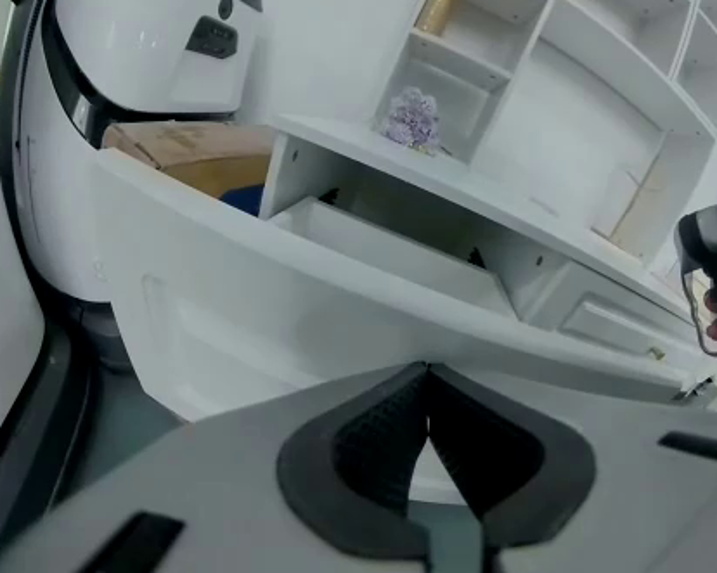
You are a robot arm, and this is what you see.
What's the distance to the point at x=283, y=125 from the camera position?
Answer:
About 25.6 centimetres.
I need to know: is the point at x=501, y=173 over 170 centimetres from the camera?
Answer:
No
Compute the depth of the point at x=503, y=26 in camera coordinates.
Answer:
I'd say 45.9 centimetres.
